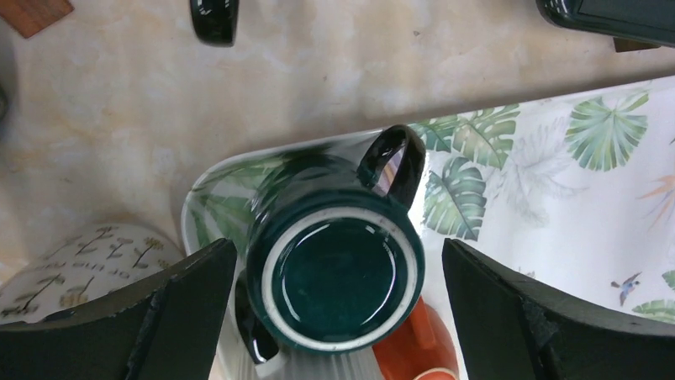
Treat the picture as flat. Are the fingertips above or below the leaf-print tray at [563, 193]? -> The fingertips appear below the leaf-print tray at [563, 193] in the picture.
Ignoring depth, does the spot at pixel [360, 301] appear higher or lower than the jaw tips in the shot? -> In the shot, the spot at pixel [360, 301] appears lower than the jaw tips.
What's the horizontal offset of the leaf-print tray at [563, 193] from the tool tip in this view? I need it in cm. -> That's 17.0 cm to the right.
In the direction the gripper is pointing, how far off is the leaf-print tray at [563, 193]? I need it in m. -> Close to 0.099 m.
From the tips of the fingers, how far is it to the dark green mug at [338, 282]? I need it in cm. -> Close to 1.9 cm.
